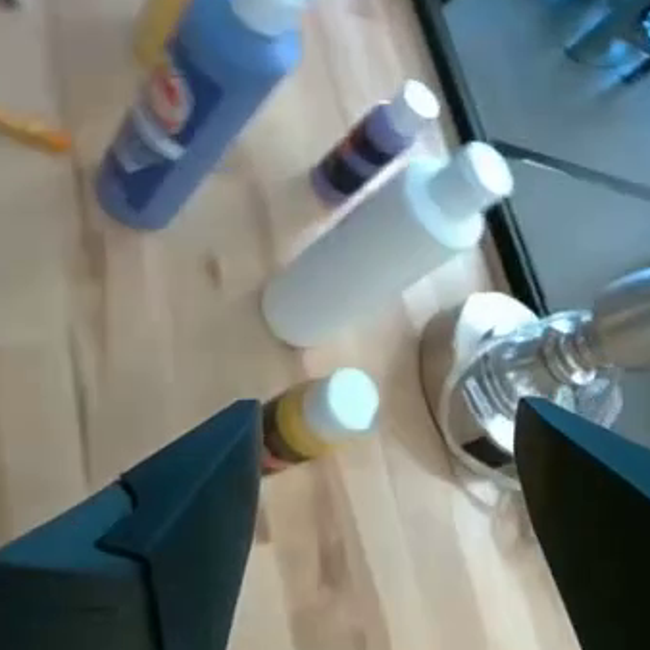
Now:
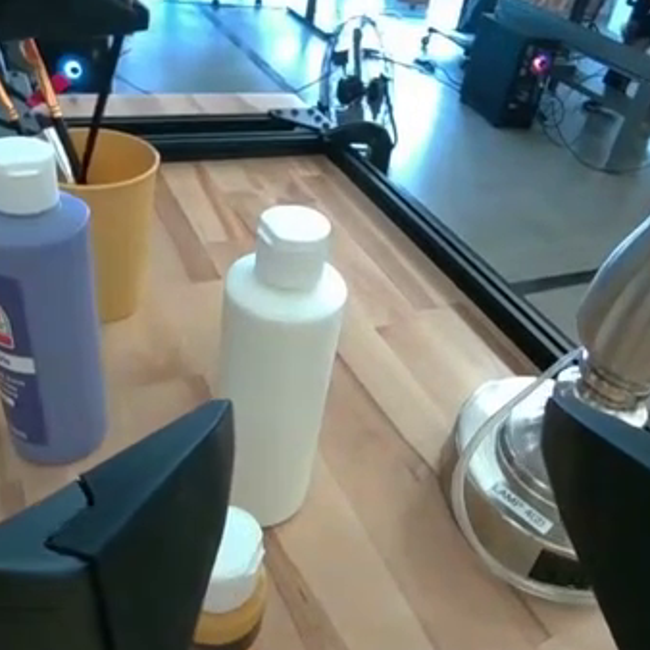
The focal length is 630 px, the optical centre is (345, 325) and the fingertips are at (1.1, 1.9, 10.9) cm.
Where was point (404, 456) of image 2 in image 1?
[399, 317]
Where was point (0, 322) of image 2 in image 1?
[178, 110]
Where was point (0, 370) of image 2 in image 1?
[138, 138]
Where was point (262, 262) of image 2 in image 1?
[445, 182]
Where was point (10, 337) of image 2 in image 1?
[179, 124]
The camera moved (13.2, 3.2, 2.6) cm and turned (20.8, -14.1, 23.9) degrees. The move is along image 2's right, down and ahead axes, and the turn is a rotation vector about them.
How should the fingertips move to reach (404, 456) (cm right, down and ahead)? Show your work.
Match in image 1: (399, 317)
Lens distortion: small
With the camera's turn undone = (399, 317) rotated by (-20.8, 14.1, -23.9) degrees = (609, 496)
Shift in x = 609 - 404 = 205 px
Pixels from centre = 609 - 345 = 264 px
Depth = (focal length * move right - pixels from centre * move ahead) / shift = (630 * 13.2 - 264 * 2.6) / 205 = (8316 - 686.4) / 205 = 7629.6 / 205 = 37.2 cm
Right of the camera = (x - centre x) * depth / focal length = (404 - 345) * 37.2 / 630 = 3.5 cm
Down from the camera = (y - centre y) * depth / focal length = (456 - 325) * 37.2 / 630 = 7.7 cm
Offset = (right, down, depth) - fingertips = (3.5, 7.7, 37.2) - (1.1, 1.9, 10.9) = (2.4, 5.8, 26.3) cm
If I closed now, would that point be between the fingertips? no
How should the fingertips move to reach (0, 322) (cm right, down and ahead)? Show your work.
Match in image 1: (178, 110)
Lens distortion: small
With the camera's turn undone = (178, 110) rotated by (-20.8, 14.1, -23.9) degrees = (316, 393)
Shift in x = 316 - 0 = 316 px
Pixels from centre = 316 - 345 = -29 px
Depth = (focal length * move right - pixels from centre * move ahead) / shift = (630 * 13.2 - (-29) * 2.6) / 316 = (8316 - (-75.4)) / 316 = 8391.4 / 316 = 26.6 cm
Right of the camera = (x - centre x) * depth / focal length = (0 - 345) * 26.6 / 630 = -14.6 cm
Down from the camera = (y - centre y) * depth / focal length = (322 - 325) * 26.6 / 630 = -0.1 cm
Offset = (right, down, depth) - fingertips = (-14.6, -0.1, 26.6) - (1.1, 1.9, 10.9) = (-15.7, -2.0, 15.7) cm
If I closed now, would that point be between the fingertips? no
